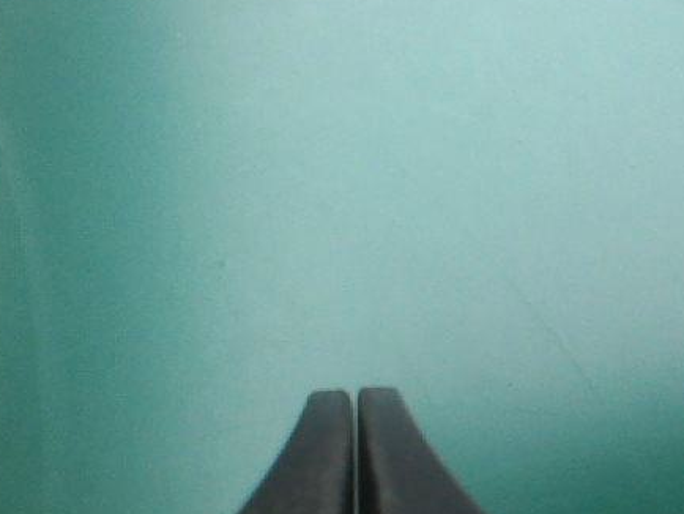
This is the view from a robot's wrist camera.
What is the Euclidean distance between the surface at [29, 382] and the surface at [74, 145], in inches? 4.0 in
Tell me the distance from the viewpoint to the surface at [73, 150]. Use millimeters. 326 mm
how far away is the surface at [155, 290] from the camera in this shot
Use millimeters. 308 mm
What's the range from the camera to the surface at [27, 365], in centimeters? 28.7 cm
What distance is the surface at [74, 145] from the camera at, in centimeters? 32.7 cm
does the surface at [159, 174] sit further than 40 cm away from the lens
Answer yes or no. no
